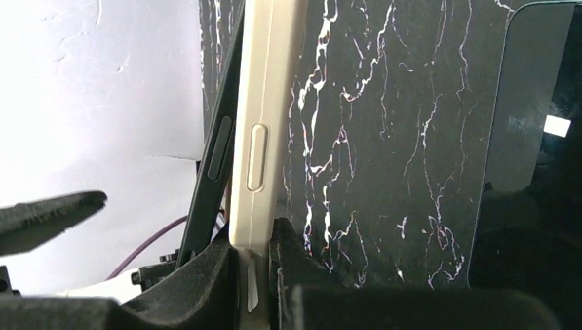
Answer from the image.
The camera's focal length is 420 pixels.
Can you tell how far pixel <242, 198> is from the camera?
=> 10.8 centimetres.
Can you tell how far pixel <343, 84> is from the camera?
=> 32.3 centimetres.
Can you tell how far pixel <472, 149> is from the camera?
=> 22.2 centimetres.
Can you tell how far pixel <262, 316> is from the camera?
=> 12.1 centimetres.
